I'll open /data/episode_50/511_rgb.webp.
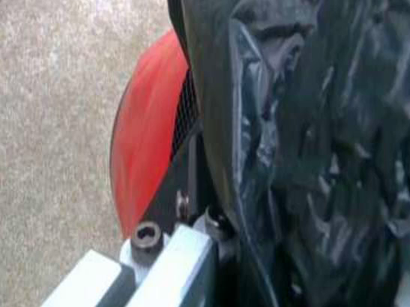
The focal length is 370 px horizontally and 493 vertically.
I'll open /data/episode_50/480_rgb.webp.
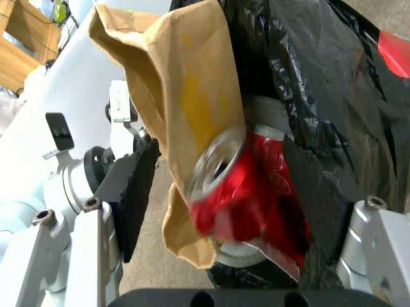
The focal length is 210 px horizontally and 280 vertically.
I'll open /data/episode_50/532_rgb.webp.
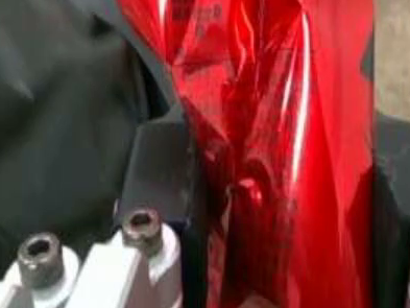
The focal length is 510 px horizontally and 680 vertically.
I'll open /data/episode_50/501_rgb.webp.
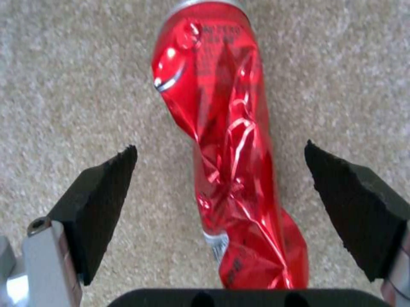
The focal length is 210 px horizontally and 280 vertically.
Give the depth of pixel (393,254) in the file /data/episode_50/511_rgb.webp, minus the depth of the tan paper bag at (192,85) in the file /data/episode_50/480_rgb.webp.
-7.8cm
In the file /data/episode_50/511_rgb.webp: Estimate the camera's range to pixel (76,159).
48.5cm
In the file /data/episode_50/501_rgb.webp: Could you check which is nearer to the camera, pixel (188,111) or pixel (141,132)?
pixel (188,111)
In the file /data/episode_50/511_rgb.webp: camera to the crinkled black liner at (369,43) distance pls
6.7cm
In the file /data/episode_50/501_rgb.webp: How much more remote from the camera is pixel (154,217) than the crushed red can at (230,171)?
6.1cm
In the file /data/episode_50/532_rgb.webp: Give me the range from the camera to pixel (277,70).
9.0cm
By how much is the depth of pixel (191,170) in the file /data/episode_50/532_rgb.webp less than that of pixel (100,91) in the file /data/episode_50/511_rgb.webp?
45.3cm
